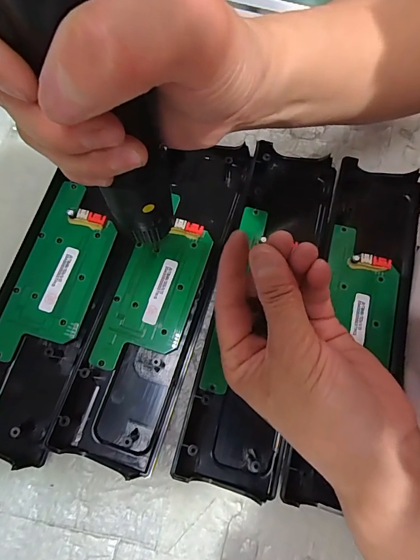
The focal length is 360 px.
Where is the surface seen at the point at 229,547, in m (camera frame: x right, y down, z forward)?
(0.012, 0.169, 0.225)

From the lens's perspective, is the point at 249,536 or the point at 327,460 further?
the point at 249,536

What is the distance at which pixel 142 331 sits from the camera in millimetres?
249

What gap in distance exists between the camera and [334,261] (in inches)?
10.56

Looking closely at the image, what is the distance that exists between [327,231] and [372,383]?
14.8 cm

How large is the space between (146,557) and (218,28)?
275mm

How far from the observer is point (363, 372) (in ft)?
0.565

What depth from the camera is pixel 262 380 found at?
17.1cm

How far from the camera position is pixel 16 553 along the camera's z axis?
222 millimetres

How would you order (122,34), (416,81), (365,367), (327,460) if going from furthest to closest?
(416,81), (365,367), (327,460), (122,34)

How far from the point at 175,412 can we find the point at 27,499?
0.350 feet

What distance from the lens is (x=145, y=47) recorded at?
0.084 meters

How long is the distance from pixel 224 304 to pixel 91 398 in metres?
0.123

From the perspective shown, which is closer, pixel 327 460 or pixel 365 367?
pixel 327 460

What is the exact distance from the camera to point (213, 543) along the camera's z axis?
0.737 feet

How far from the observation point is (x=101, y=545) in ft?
0.732

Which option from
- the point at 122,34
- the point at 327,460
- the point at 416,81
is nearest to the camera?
the point at 122,34

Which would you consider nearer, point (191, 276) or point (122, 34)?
point (122, 34)

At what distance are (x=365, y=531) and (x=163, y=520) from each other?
0.425 ft

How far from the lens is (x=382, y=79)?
0.664 feet

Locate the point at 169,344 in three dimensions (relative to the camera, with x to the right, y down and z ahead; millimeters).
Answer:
(-28, 45, 246)

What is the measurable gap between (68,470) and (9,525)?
0.045 metres

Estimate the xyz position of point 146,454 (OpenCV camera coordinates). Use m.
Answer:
(-0.041, 0.114, 0.233)
